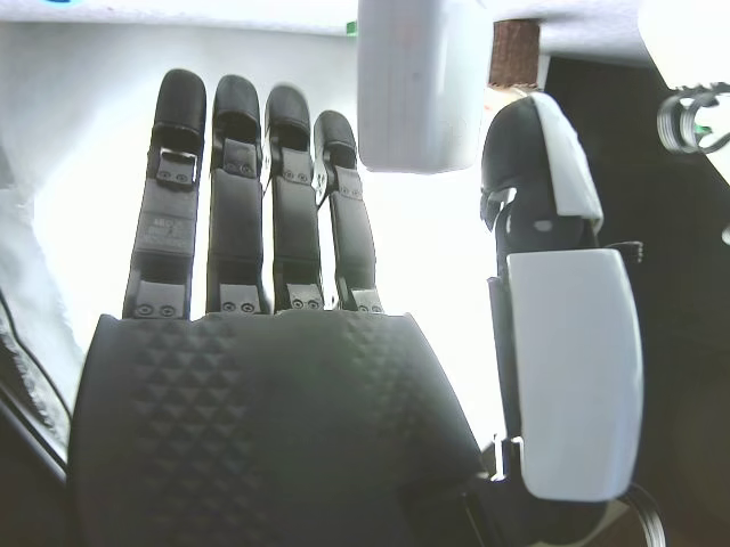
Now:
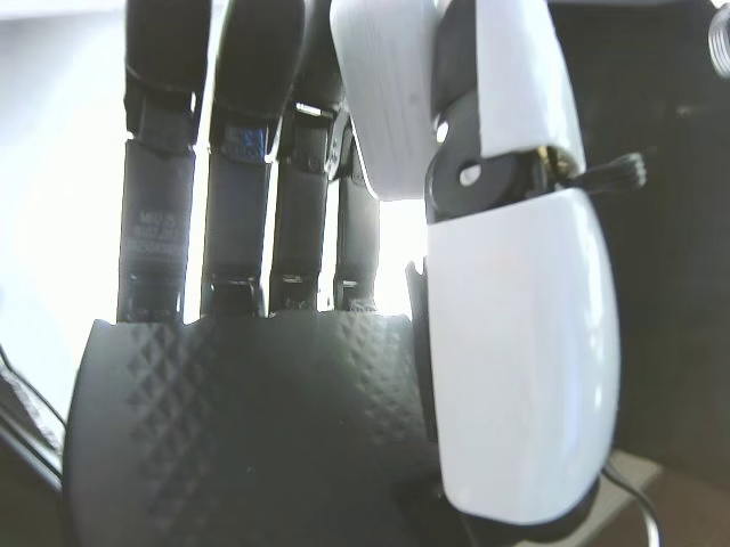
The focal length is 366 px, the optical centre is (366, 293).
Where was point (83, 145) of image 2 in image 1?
[117, 143]
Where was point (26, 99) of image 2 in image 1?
[71, 96]
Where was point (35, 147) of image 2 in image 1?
[73, 139]
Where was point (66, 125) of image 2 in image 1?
[104, 123]
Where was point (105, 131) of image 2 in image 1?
[138, 133]
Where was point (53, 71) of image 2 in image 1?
[99, 74]
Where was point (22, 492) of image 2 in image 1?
[7, 457]
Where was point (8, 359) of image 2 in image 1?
[14, 329]
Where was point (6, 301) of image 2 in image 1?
[21, 275]
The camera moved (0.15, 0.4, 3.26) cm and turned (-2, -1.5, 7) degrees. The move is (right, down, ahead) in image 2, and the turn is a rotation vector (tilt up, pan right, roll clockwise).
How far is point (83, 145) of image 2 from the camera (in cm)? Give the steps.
In image 1: (117, 143)
Lens distortion: too large to triangulate
Depth ≈ 30.3 cm
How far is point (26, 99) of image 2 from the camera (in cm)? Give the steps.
In image 1: (71, 96)
Lens distortion: too large to triangulate
Depth ≈ 27.7 cm
